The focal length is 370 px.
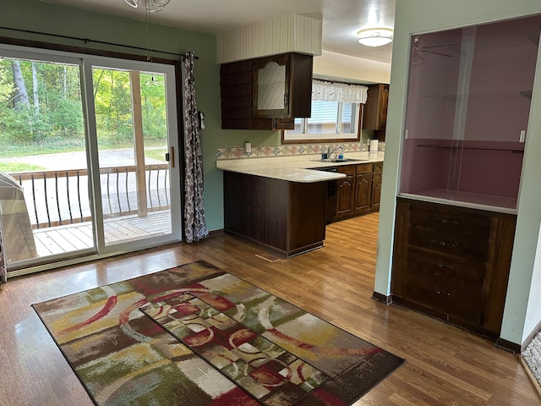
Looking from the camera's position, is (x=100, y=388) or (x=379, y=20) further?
(x=379, y=20)

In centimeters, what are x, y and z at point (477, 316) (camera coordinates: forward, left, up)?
(265, -148, -81)

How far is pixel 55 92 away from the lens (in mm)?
3631

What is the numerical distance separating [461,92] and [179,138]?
121 inches

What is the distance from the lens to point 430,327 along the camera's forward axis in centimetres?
278

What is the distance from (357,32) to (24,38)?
3.49 m

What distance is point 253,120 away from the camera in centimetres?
456

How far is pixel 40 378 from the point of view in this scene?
214cm

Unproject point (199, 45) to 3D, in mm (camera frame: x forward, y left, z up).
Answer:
(4547, 876, 1932)

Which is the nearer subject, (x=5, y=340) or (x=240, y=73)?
(x=5, y=340)

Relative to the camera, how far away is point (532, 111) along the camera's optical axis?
2273mm

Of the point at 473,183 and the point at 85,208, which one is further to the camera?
the point at 85,208

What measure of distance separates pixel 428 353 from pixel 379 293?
765 millimetres

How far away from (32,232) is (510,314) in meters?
4.21

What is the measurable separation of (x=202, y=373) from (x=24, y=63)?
10.6 feet

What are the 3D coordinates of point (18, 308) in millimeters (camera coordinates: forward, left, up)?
(2957, 2012, -839)

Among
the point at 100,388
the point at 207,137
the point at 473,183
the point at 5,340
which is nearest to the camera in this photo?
the point at 100,388

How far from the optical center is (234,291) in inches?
130

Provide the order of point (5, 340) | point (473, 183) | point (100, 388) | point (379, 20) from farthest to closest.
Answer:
point (379, 20)
point (473, 183)
point (5, 340)
point (100, 388)

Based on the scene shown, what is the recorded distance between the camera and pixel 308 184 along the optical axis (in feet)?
13.8

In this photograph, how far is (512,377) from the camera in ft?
7.30

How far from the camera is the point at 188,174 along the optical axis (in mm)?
4504

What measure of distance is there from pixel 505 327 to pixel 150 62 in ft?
13.6
